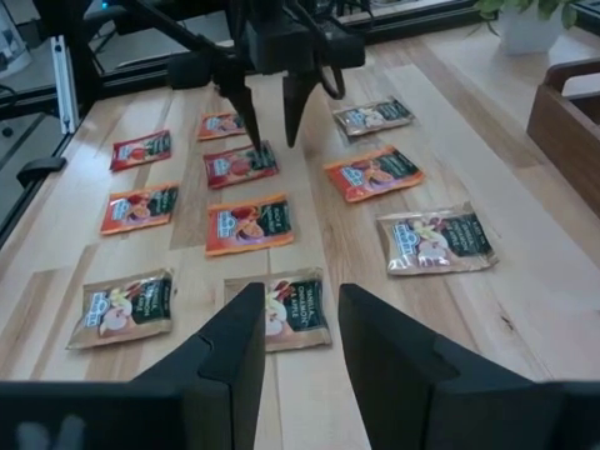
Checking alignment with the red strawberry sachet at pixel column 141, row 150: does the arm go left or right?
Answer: Left
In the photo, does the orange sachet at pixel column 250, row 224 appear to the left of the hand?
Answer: Yes
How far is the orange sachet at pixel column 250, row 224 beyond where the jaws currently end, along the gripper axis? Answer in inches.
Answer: 9.5 in
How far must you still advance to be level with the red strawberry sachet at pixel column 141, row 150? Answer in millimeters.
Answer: 412 mm
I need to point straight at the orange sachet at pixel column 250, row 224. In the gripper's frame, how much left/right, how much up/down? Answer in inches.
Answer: Left by 0.9 in / down by 2.7 in
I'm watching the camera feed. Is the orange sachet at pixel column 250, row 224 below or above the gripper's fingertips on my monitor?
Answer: Above
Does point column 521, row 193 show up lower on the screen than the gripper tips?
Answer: No
